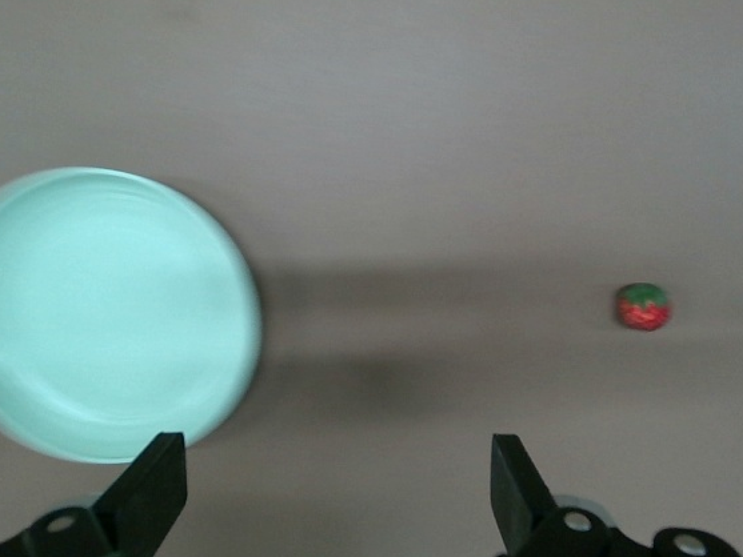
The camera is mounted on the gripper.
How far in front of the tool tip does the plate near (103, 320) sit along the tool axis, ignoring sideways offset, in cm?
The plate near (103, 320) is 19.2 cm ahead.
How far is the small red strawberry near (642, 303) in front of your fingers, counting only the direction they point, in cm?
Roughly 18.6 cm ahead of the tips.
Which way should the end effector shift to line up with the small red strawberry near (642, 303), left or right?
right
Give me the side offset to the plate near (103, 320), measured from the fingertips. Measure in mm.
Around 176 mm left.
